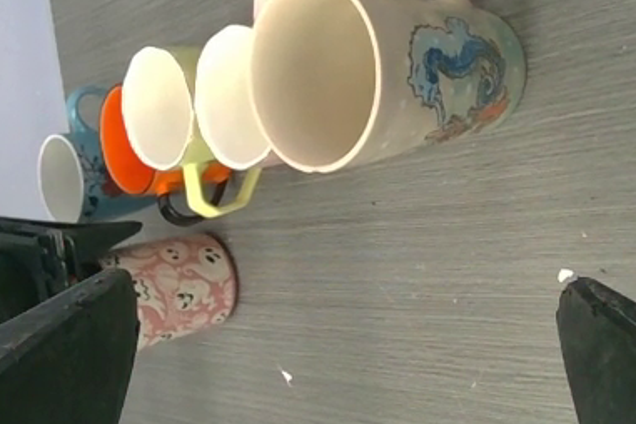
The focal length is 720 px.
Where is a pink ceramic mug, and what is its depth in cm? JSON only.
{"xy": [179, 267], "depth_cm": 60.0}
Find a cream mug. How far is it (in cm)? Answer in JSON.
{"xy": [386, 67], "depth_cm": 31.6}
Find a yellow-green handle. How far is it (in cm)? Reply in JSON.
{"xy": [204, 209], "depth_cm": 48.7}
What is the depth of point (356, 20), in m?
0.385
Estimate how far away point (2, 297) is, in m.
0.479
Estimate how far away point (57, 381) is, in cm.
10.9
